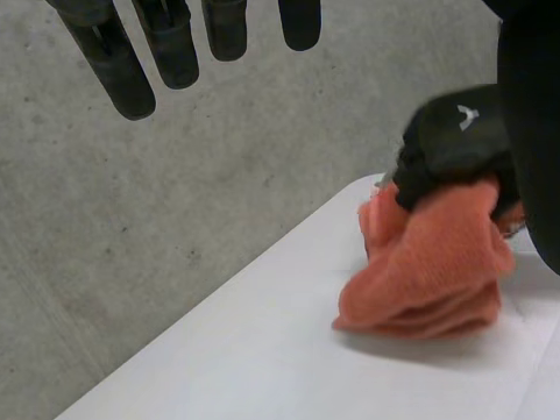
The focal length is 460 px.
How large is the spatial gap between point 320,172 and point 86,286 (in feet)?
1.668

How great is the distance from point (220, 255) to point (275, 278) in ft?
0.438

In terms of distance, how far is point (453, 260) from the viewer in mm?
365

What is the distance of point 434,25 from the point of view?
4.265 ft

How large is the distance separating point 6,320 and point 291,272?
38.3 cm

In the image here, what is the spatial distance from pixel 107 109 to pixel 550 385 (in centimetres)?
65.0

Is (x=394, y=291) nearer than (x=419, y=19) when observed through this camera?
Yes

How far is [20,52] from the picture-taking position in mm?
627

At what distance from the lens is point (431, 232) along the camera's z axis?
379 mm

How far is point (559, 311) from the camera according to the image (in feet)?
1.252

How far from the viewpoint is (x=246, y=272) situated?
0.802 metres

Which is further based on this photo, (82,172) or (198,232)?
(198,232)

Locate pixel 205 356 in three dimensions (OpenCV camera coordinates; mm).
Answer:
(-94, 188, 587)

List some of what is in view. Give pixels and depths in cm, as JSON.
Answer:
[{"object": "towel", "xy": [430, 277], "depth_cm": 37.7}]

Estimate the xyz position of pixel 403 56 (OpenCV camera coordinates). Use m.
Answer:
(0.325, -0.405, 1.188)

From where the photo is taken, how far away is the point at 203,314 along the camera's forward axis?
0.714 metres

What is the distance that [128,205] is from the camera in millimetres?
706

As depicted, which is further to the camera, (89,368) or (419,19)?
(419,19)
